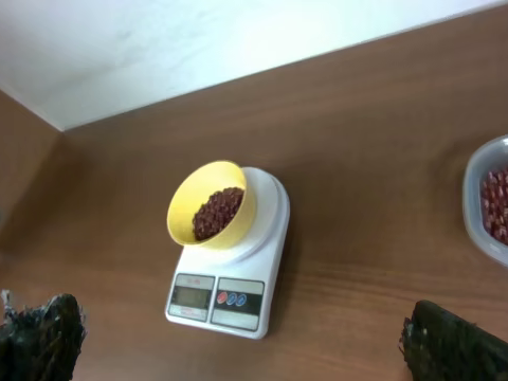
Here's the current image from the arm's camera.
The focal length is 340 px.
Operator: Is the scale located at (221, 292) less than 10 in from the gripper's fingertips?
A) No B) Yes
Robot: A
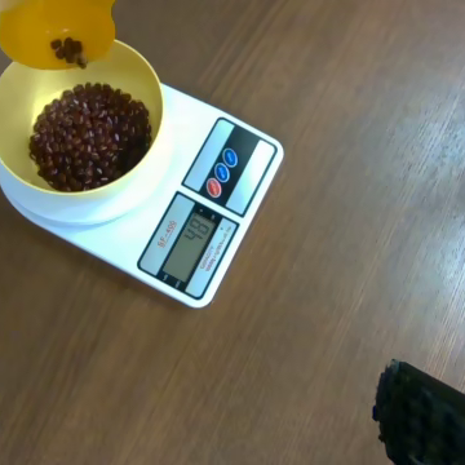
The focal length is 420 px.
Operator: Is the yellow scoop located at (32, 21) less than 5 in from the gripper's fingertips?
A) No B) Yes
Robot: A
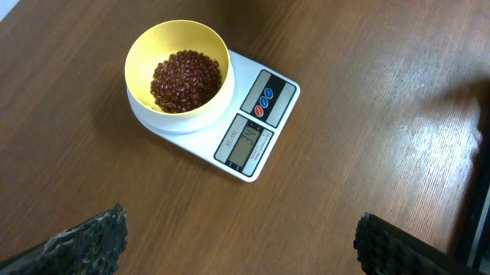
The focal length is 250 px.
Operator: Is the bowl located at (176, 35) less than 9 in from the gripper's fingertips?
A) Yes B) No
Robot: B
